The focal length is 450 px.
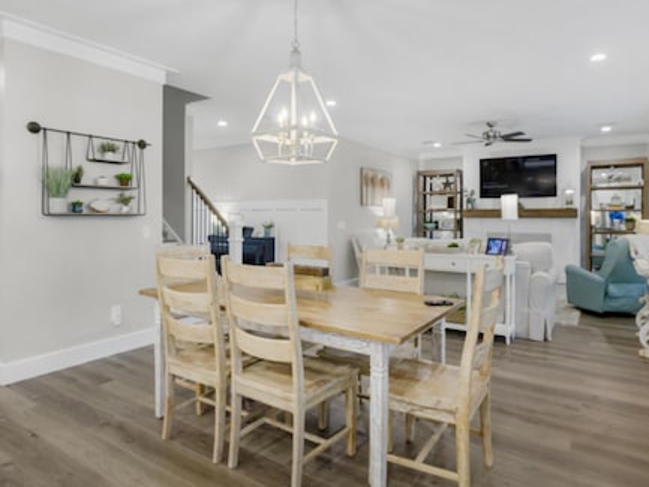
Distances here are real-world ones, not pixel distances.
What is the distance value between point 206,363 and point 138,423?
724mm

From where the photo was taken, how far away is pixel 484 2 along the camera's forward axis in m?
2.87

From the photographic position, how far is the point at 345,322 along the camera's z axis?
2064mm

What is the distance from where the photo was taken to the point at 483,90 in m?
4.93

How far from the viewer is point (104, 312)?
4.03 metres

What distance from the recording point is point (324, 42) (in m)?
3.61

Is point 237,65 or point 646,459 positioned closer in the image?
point 646,459

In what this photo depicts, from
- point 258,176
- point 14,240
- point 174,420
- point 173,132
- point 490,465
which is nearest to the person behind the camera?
point 490,465

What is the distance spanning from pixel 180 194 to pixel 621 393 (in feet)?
14.7

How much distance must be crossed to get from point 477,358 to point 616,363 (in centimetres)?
258

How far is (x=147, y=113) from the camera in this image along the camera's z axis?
4233mm

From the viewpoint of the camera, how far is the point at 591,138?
312 inches

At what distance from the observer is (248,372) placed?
7.62 feet

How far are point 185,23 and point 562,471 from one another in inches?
146

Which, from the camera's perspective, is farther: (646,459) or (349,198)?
(349,198)

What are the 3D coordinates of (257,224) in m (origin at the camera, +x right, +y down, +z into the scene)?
(-1.18, -0.36, 8.01)

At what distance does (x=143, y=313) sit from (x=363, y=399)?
8.29 ft

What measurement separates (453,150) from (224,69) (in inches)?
250

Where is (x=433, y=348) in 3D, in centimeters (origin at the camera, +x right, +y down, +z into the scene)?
(74, 70, 302)

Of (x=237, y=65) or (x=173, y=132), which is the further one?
(x=173, y=132)

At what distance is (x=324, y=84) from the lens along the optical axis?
4735mm

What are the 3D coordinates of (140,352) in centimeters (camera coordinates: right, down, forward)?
(-164, 97, 416)

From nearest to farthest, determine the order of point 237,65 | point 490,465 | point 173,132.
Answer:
point 490,465, point 237,65, point 173,132
